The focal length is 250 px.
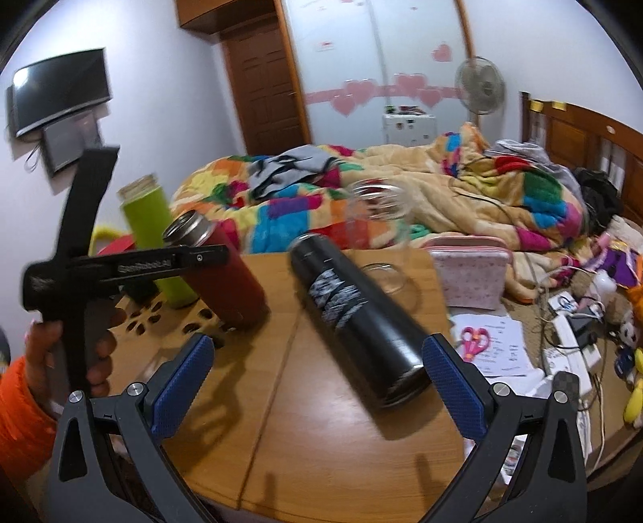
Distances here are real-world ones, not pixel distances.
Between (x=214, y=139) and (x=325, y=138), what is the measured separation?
3.938ft

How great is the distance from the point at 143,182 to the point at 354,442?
0.34 metres

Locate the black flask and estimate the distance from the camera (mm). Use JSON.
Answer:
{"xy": [358, 318], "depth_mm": 181}

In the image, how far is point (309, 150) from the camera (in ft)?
3.02

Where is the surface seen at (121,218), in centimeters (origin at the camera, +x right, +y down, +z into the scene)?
(-125.2, -31.2, 122.3)

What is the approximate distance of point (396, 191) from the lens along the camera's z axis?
23.3 centimetres

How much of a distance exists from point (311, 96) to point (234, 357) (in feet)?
7.25

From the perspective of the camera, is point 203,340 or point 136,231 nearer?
point 203,340

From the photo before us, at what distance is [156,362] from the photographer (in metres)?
0.24

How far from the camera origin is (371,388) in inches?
6.23

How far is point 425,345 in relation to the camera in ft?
0.36

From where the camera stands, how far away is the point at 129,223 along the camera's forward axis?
24.2cm

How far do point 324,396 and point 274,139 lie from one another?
2.96 meters

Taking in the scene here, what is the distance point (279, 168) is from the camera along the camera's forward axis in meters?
0.81

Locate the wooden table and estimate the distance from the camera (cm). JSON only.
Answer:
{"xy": [330, 435], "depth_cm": 16.2}

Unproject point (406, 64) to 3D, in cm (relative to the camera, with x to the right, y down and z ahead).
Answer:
(75.4, -166.8, 144.3)

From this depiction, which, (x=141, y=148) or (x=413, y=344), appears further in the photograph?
(x=141, y=148)

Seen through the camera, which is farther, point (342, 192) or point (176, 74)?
point (176, 74)

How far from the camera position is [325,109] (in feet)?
6.07
